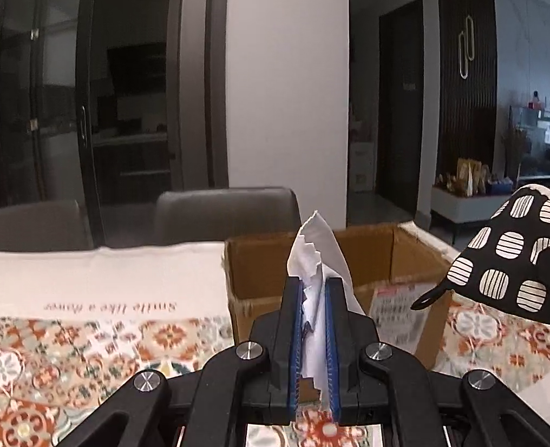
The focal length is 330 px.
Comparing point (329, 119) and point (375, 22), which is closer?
point (329, 119)

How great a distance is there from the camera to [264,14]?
1.315 meters

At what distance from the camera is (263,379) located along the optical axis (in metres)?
0.075

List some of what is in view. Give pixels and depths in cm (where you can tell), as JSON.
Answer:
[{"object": "open cardboard box", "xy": [258, 273], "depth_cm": 42.8}, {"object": "mitt", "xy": [517, 263], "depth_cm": 14.1}, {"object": "patterned runner", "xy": [19, 366]}]

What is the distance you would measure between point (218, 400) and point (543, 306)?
16.2 cm

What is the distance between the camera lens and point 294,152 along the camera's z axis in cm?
155.6

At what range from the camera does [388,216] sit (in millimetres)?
3055

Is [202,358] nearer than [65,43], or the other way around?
[202,358]

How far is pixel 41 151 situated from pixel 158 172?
1.009 m

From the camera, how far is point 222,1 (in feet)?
4.174

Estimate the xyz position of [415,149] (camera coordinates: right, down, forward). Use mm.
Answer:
(1308, -688, 2868)

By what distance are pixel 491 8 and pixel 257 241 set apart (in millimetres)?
3192

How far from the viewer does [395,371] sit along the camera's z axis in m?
0.069

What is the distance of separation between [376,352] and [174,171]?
1815 mm

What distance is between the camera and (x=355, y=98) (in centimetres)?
379.1

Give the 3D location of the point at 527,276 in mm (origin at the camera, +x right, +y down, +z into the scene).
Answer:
(129, 30, 134)

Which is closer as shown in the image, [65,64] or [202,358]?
[202,358]

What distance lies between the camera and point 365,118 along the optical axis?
3.752m
